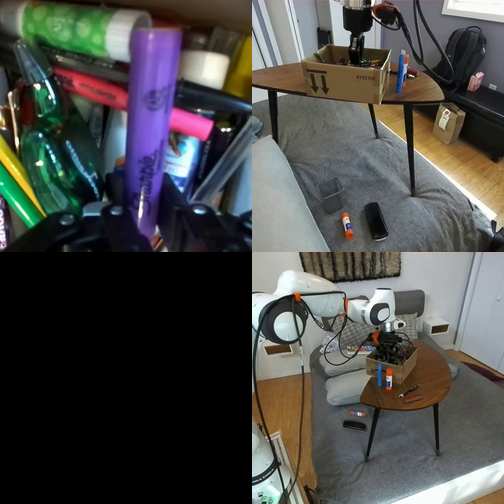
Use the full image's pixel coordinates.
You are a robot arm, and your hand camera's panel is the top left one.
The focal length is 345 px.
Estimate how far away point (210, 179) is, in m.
0.17
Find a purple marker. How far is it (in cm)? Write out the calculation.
Position in the image: (154, 87)
Opposite edges: (126, 132), (168, 136)
Apparent size = √((168 - 126)² + (136 - 132)²) = 42 px
Physical size ≈ 1.6 cm
Distance = focal length · physical size / apparent size = 345 · 1.6 / 42 = 13.1 cm
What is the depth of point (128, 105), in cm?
13.2
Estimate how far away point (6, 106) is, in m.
0.16
